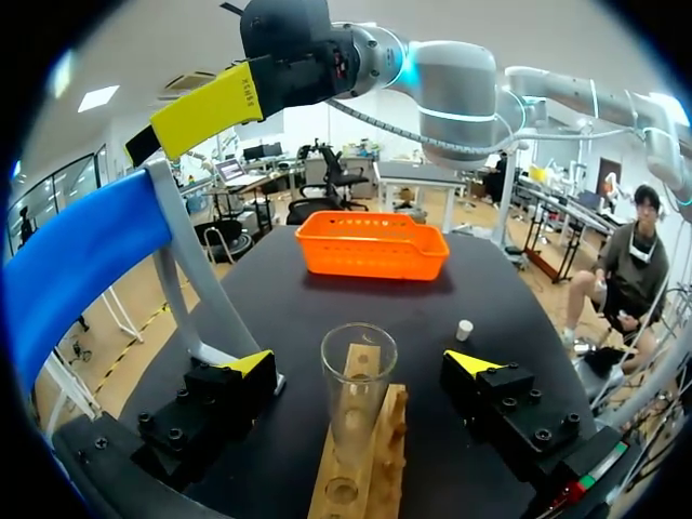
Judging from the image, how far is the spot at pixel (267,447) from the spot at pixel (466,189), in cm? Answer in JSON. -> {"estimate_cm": 494}
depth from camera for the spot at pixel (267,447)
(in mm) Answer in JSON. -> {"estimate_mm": 179}
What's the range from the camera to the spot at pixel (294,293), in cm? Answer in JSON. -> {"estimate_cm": 41}
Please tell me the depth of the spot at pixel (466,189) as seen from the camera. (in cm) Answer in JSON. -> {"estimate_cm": 412}
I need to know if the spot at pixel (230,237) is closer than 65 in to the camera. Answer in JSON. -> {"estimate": true}
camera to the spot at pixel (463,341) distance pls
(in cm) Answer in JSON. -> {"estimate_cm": 31}
